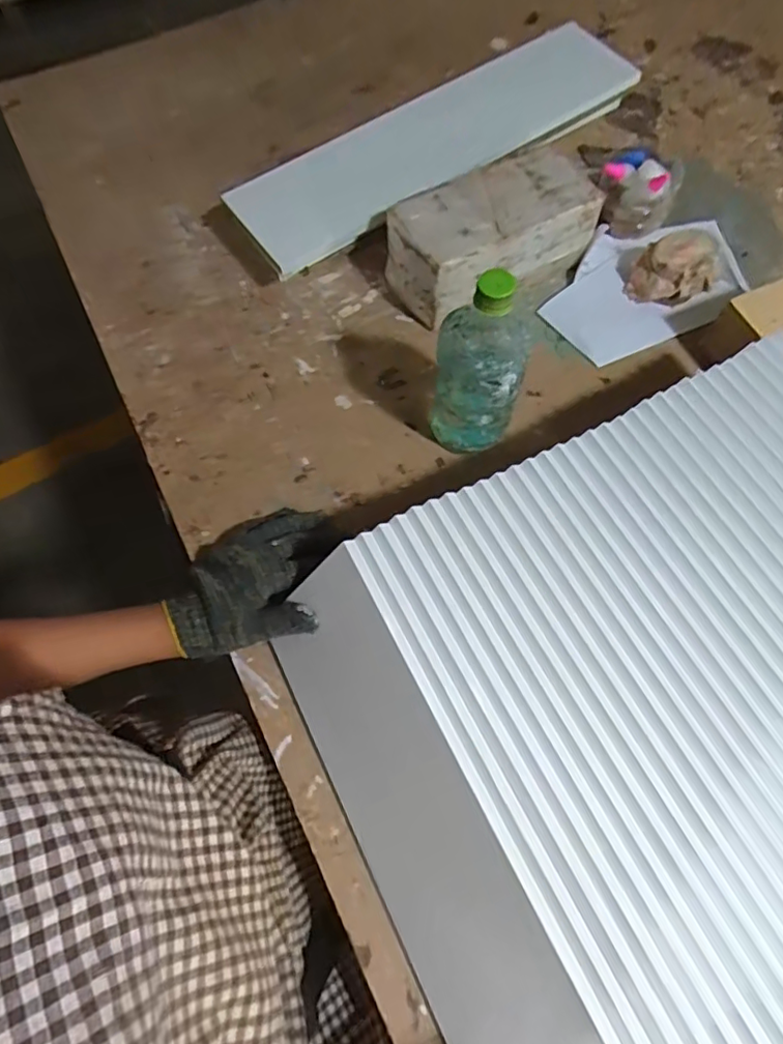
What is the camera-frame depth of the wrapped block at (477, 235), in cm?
68.0
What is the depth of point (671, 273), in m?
0.652
